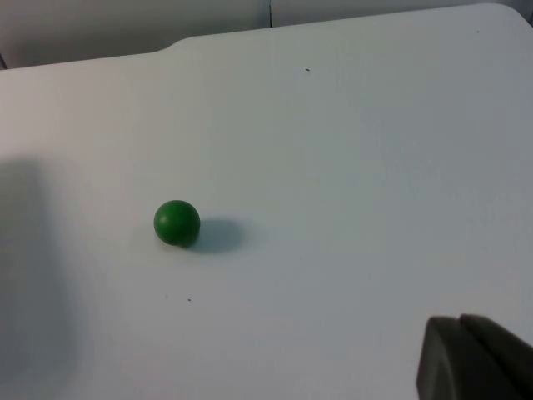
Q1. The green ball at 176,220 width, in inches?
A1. 1.6 in

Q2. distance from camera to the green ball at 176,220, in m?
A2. 0.453 m

